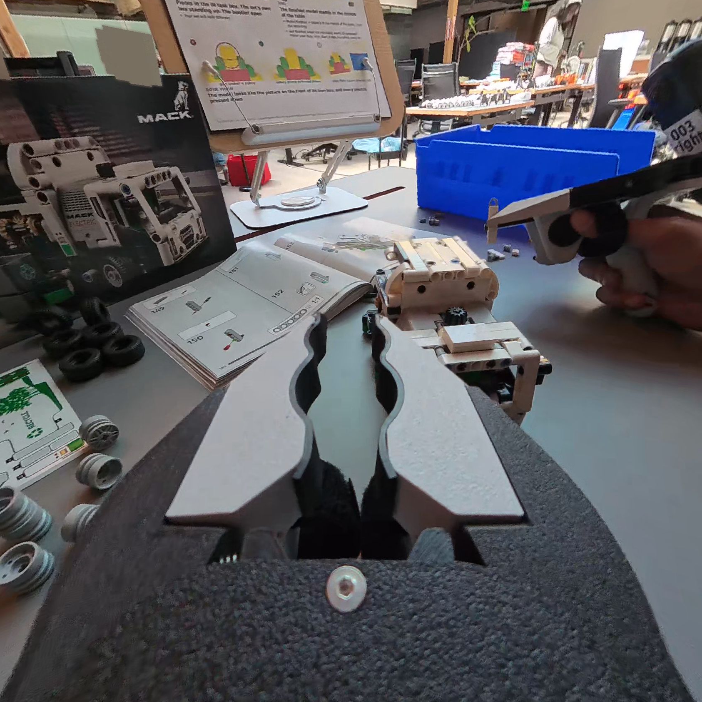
### Give me the range from the camera to the blue bin at (514,168). [centimeters] Round it.
The blue bin at (514,168) appears at a camera distance of 45 centimetres.

### Is the sticker sheet at (4,427) at a shallower depth than the document stand at (320,134)?
yes

### Relative to the camera, is the spot at pixel (583,467) nearer than the spot at pixel (692,299)?
yes

### Judge whether the partly built white truck model at (441,302) lies more than 50 centimetres away from the camera.
no

### I'm wondering how far the blue bin at (514,168) is from the partly built white truck model at (441,302). [centimeters] Round it.
From the partly built white truck model at (441,302) to the blue bin at (514,168) it is 36 centimetres.

### what depth is the spot at pixel (445,499) at
[centimeters] Round it.
As far as I can tell, the spot at pixel (445,499) is 7 centimetres from the camera.

### Who's closer to the camera, the spot at pixel (459,430) or the spot at pixel (667,265)?
In this photo, of the spot at pixel (459,430) and the spot at pixel (667,265), the one closer to the camera is the spot at pixel (459,430).

